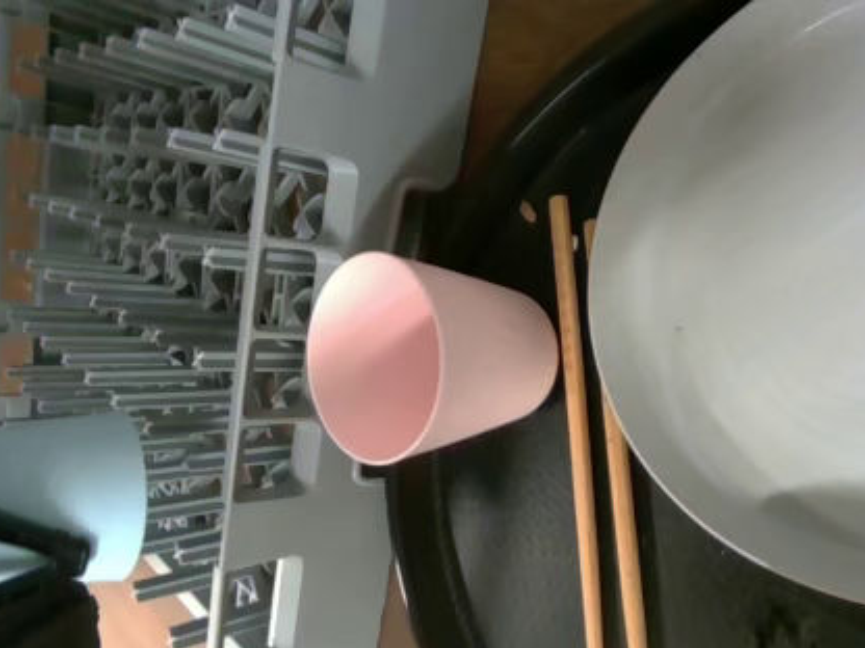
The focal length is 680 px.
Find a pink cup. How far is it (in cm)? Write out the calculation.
Position in the image: (396, 341)
Edges: (308, 381), (535, 305)
Apparent size = sqrt((535 - 308)^2 + (381 - 305)^2) = 239 px
Actual size ≈ 9.7 cm
Distance from the camera = focal length * actual size / apparent size = 680 * 9.7 / 239 = 27.6 cm
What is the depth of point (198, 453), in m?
0.503
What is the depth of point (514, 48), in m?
0.305
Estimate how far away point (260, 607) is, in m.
0.342
